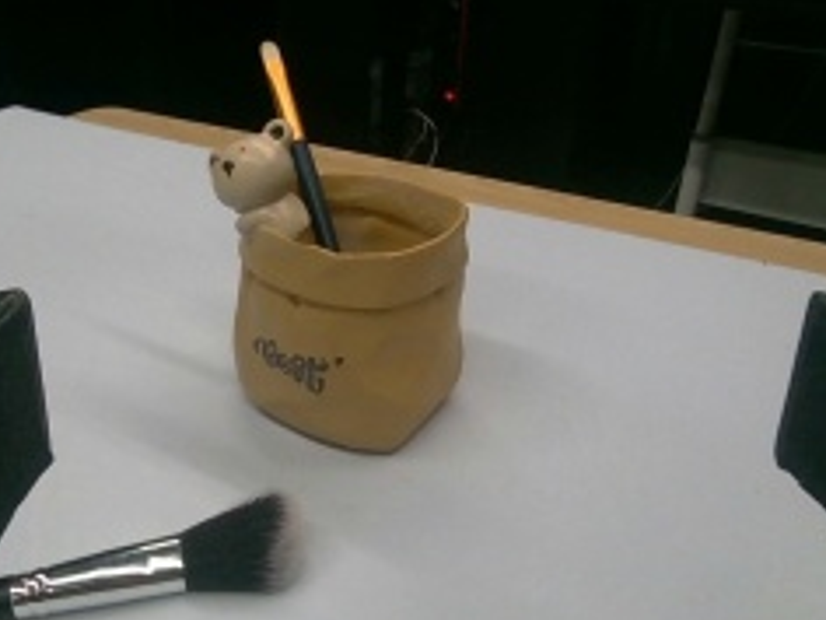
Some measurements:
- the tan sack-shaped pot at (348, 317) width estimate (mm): 74
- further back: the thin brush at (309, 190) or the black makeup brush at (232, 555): thin brush
